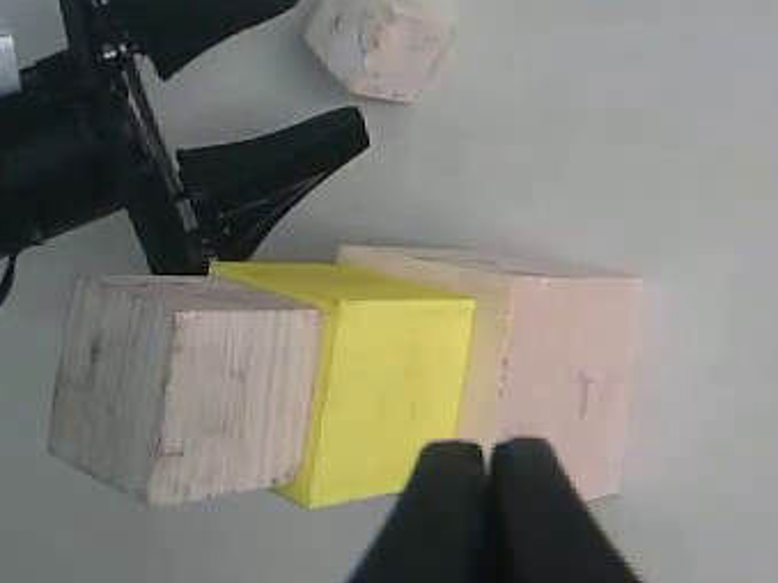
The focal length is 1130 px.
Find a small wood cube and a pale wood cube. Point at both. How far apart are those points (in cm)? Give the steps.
Small wood cube: pixel (184, 398), depth ≈ 29.6 cm
Pale wood cube: pixel (556, 329), depth ≈ 39.1 cm
Difference in the image plane ≈ 10.5 cm
Depth difference = 39.1 − 29.6 = 9.5 cm
Total distance = √(difference in the image plane² + depth difference²) = √(10.5² + 9.5²) = 14.2 cm
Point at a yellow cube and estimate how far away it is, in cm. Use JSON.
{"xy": [398, 336], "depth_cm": 35.1}
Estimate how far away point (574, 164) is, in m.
0.448
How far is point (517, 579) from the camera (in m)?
0.089
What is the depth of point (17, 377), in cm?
69.0
